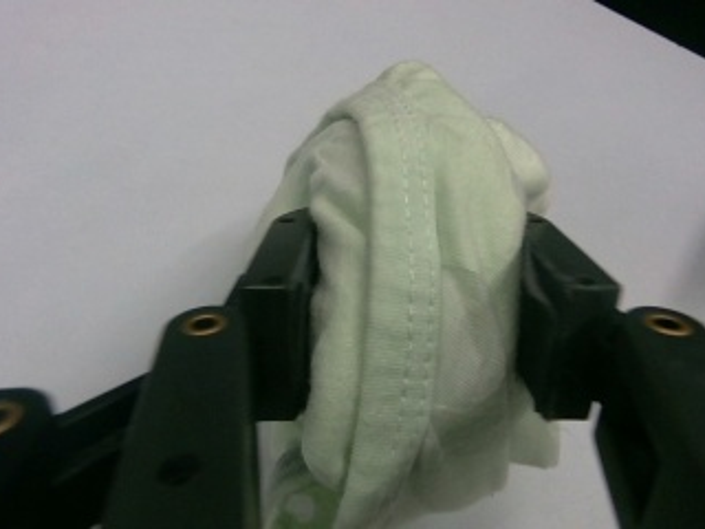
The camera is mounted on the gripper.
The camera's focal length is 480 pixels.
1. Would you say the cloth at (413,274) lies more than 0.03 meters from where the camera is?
yes
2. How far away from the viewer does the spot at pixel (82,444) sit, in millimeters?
69
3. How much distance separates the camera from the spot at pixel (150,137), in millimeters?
196
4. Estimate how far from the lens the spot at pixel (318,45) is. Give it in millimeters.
264
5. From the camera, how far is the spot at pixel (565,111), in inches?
10.7
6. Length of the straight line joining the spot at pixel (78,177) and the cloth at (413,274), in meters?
0.148
